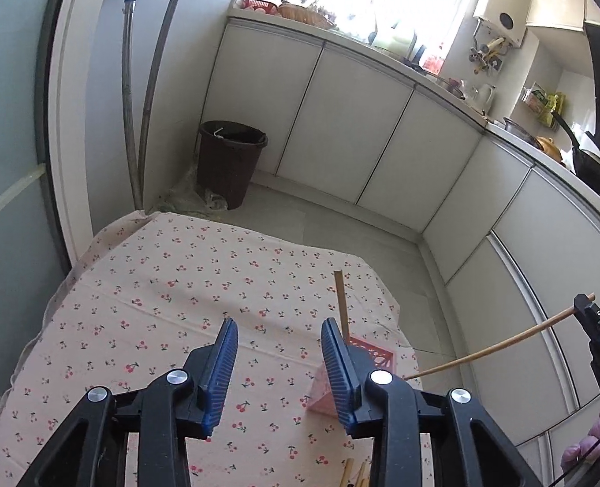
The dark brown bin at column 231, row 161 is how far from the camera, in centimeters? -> About 88.0 centimeters.
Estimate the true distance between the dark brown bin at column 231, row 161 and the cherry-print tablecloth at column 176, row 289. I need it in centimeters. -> About 61.1 centimeters.
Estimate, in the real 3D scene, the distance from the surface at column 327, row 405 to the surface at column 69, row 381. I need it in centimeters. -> About 33.0 centimeters.
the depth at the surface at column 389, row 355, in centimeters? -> About 31.2 centimeters.
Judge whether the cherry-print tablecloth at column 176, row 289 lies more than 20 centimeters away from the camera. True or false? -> True.
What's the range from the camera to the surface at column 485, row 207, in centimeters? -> About 90.4 centimeters.
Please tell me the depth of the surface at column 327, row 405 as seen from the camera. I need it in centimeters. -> About 29.4 centimeters.
